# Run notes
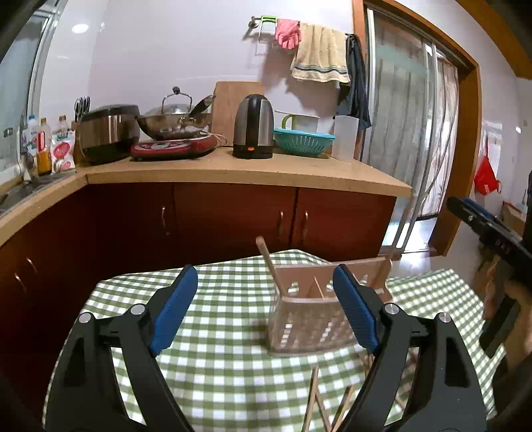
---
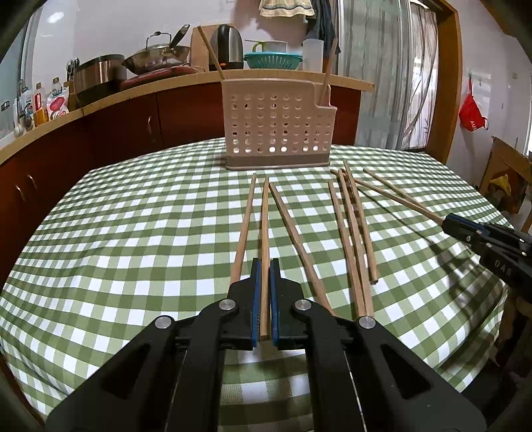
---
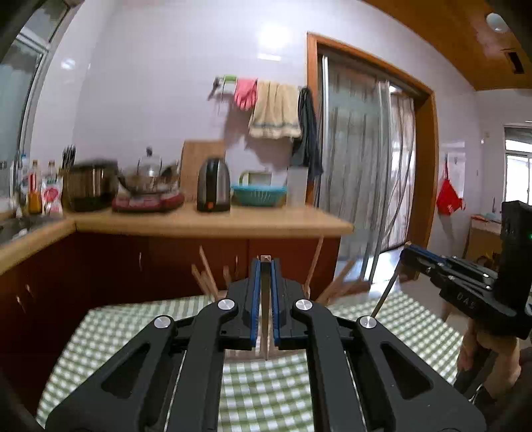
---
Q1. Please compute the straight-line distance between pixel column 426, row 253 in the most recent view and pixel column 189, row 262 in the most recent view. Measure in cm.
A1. Measured in 3D, the distance from pixel column 426, row 253 in the most recent view to pixel column 189, row 262 in the most recent view is 68.7 centimeters.

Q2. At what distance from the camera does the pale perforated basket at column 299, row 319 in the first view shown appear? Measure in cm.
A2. The pale perforated basket at column 299, row 319 in the first view shown lies at roughly 22.0 centimeters from the camera.

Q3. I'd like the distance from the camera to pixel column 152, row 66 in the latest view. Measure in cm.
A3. The camera sees pixel column 152, row 66 in the latest view at a depth of 93.1 centimeters.

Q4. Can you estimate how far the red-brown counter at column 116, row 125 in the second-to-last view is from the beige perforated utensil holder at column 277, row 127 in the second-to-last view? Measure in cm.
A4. distance from the beige perforated utensil holder at column 277, row 127 in the second-to-last view to the red-brown counter at column 116, row 125 in the second-to-last view is roughly 66.6 centimeters

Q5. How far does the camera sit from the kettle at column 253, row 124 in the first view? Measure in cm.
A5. Seen from the camera, the kettle at column 253, row 124 in the first view lies at a depth of 62.4 centimeters.

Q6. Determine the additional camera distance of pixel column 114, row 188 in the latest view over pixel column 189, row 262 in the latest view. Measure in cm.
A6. The camera's distance to pixel column 114, row 188 in the latest view is greater than its distance to pixel column 189, row 262 in the latest view by 12.6 centimeters.

